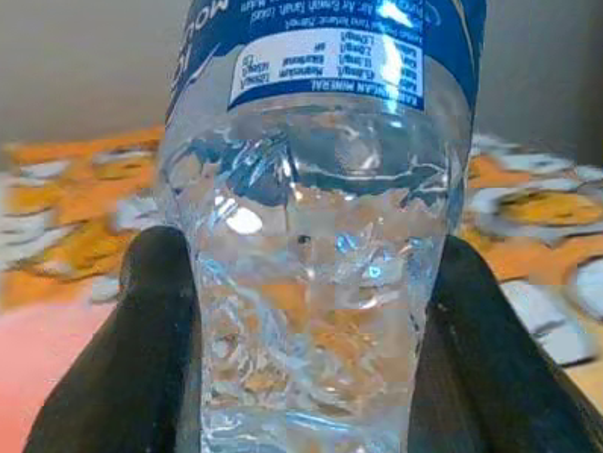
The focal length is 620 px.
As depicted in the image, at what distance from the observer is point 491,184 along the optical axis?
86.8 cm

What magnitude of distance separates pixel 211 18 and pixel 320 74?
26 millimetres

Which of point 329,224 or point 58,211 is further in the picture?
point 58,211

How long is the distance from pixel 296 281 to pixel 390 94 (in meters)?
0.032

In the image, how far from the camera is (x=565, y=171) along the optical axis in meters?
0.889

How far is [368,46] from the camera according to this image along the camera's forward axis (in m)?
0.096

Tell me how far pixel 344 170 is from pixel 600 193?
805 mm

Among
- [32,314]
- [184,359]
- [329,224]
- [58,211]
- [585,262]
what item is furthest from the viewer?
[58,211]

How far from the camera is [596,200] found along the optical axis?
78.6 centimetres

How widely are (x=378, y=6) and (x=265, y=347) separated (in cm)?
5.7

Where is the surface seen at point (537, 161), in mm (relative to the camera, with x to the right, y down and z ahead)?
(338, -94, 933)

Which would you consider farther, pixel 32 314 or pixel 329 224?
pixel 32 314

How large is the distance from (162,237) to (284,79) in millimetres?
32

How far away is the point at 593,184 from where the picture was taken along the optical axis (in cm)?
84.2

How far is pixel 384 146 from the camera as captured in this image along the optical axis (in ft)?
0.312

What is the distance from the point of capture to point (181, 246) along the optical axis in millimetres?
98

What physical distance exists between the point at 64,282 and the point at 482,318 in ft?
2.165

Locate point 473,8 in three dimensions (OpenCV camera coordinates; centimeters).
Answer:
(3.1, -3.9, 11.4)

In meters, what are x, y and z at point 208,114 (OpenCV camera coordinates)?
(-0.015, -0.018, 0.101)

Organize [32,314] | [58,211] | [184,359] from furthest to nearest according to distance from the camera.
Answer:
[58,211], [32,314], [184,359]

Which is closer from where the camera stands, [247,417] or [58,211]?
[247,417]

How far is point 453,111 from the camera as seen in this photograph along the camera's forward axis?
10.2 cm

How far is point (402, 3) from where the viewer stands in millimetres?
101
